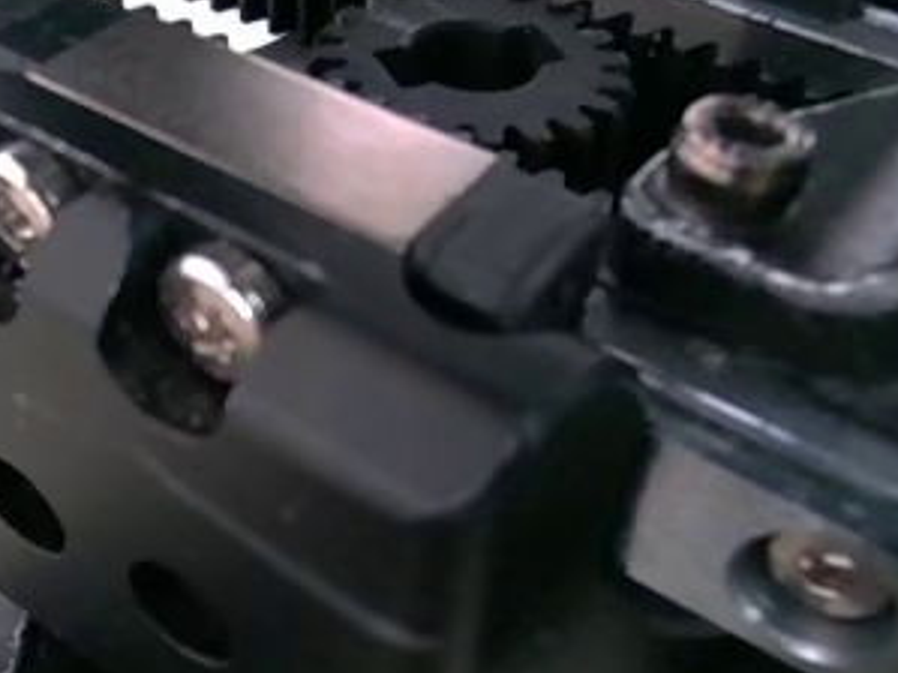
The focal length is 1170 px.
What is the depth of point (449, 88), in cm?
6.2
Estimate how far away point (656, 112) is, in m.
0.066
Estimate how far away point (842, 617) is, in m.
0.049
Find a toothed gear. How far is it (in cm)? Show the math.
Pixel: (512, 67)
Endpoints: (363, 3), (625, 116)
Span in pixels = sqrt((625 - 363)**2 + (116 - 3)**2) = 285 px
Physical span ~ 1.6 cm
Depth = focal length * physical span / span in pixels = 1170 * 1.6 / 285 = 6.6 cm
